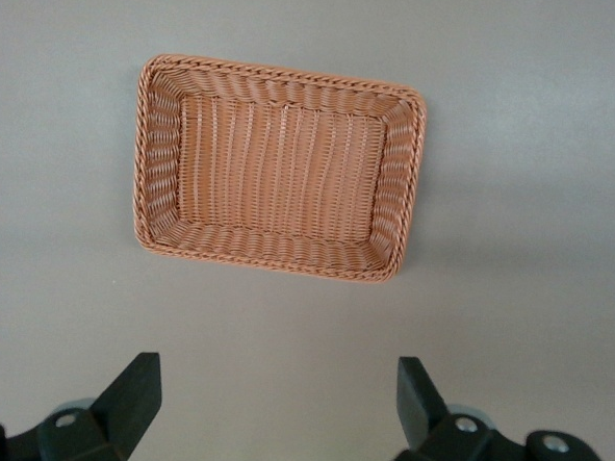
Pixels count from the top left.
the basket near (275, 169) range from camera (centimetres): 54.7
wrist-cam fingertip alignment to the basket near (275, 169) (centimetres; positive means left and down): +3.1, -10.5
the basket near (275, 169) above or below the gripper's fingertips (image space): above
